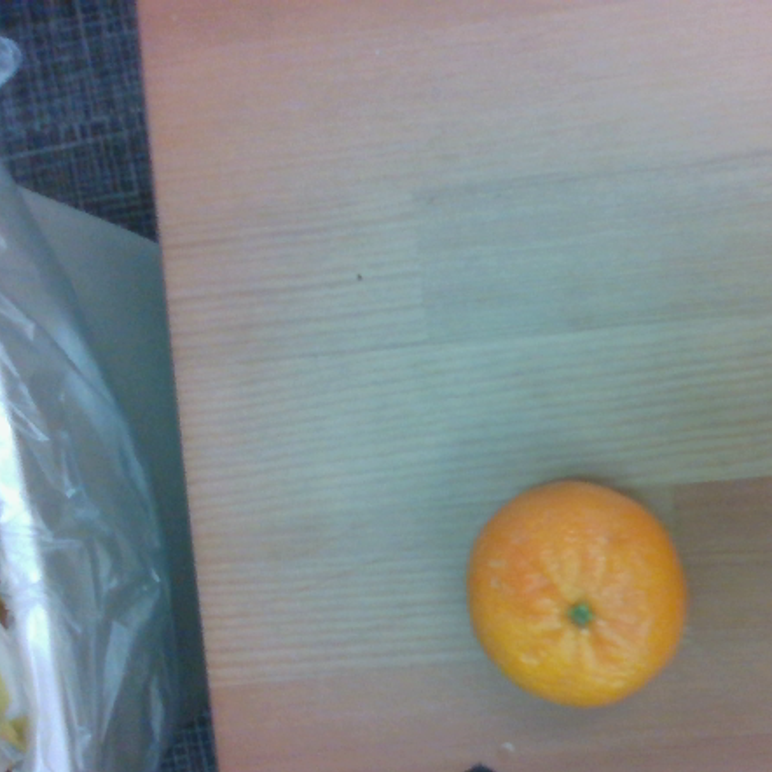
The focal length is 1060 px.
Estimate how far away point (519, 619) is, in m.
0.246
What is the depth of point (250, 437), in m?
0.284
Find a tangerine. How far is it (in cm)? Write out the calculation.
Pixel: (575, 580)
Edge pixels: (577, 481), (577, 704)
Apparent size = 704 − 481 = 223 px
True size ≈ 5.2 cm
Distance = focal length × true size / apparent size = 1060 × 5.2 / 223 = 24.7 cm
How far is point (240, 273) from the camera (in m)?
0.285
